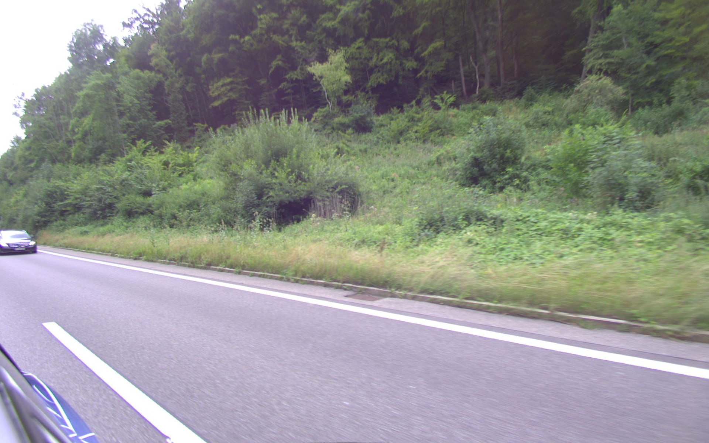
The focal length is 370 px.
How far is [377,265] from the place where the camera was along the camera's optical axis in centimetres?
846

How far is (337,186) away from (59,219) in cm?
3264

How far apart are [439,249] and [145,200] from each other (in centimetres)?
2870

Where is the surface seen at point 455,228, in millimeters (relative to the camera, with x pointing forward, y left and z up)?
(12033, -3479, -272)

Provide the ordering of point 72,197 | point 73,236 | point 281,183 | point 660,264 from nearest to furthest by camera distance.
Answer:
1. point 660,264
2. point 281,183
3. point 73,236
4. point 72,197

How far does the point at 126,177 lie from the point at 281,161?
751 inches

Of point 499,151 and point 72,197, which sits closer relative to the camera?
point 499,151

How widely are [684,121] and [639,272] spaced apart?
98.9 ft

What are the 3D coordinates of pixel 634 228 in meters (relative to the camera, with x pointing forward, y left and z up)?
(8.82, -6.84, -0.18)

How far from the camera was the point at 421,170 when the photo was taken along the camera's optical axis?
108 feet

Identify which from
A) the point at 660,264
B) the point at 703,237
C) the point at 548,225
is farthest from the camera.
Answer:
the point at 548,225

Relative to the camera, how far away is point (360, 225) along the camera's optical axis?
1645 cm

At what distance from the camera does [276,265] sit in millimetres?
10520

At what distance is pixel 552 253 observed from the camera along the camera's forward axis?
7.60 m

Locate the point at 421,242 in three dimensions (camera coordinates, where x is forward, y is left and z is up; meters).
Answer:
(11.46, -2.24, -0.67)

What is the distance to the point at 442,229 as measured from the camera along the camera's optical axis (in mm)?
12510

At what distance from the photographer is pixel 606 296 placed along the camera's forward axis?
18.0ft

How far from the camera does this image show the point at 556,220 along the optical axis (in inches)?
384

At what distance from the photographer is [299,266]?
984 centimetres

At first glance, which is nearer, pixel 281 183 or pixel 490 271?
pixel 490 271

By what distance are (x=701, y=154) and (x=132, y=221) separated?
1460 inches

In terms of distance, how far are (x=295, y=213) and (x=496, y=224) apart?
42.1ft

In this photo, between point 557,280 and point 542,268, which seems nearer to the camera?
point 557,280
